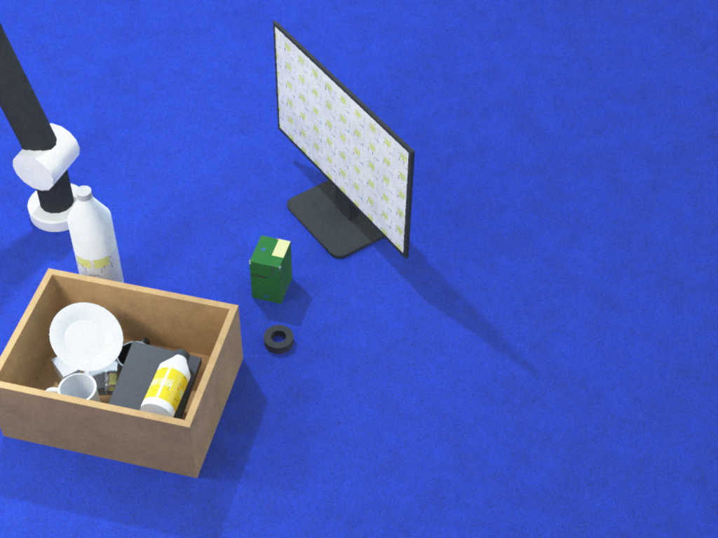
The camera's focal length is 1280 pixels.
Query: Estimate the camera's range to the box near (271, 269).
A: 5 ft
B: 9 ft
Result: B: 9 ft
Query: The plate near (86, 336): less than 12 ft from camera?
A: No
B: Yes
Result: B: Yes
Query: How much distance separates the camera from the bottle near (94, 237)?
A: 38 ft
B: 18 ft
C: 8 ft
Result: C: 8 ft
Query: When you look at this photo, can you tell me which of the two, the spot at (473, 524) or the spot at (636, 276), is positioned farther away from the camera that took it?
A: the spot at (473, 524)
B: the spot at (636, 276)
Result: B: the spot at (636, 276)
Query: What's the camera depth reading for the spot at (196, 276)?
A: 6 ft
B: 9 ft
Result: B: 9 ft
